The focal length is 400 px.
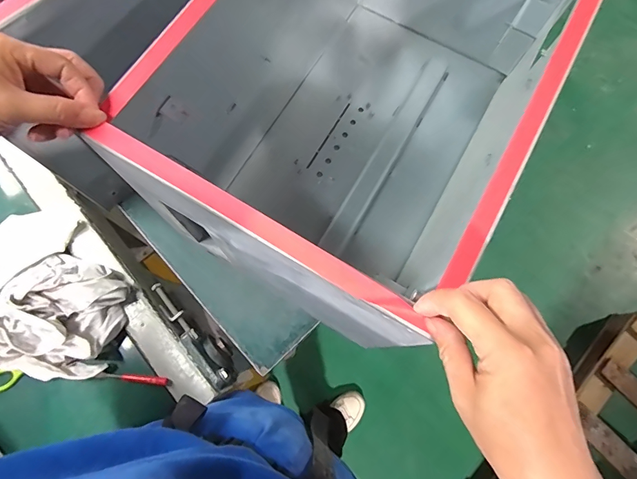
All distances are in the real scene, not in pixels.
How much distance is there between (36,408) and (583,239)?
157.7 cm

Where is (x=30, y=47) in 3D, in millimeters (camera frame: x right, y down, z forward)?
(-192, -128, 261)

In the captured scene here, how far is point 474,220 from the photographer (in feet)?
0.953

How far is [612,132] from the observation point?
1.481 m

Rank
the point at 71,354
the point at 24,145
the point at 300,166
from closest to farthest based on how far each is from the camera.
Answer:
1. the point at 24,145
2. the point at 71,354
3. the point at 300,166

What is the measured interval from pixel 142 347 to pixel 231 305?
0.129m

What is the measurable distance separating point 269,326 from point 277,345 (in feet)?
0.093

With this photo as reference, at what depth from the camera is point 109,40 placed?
16.27 inches

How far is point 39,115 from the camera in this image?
0.870ft

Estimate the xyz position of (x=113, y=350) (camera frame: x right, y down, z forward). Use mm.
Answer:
(-283, 153, 549)

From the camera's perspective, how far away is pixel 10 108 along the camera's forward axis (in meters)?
0.255

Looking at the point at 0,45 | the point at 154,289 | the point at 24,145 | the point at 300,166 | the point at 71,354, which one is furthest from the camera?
the point at 300,166

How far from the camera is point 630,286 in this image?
133.5 centimetres

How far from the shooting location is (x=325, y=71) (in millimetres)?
686

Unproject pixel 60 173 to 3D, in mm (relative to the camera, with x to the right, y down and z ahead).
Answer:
(-314, -80, 479)

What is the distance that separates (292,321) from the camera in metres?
0.563

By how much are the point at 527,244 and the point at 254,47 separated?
1.354 metres

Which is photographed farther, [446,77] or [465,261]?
[446,77]

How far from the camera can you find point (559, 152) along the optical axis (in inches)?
60.59

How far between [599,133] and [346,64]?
1.284 metres

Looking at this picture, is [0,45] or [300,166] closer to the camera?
[0,45]

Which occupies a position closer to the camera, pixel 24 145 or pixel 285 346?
pixel 24 145

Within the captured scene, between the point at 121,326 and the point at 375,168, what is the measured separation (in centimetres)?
43.0
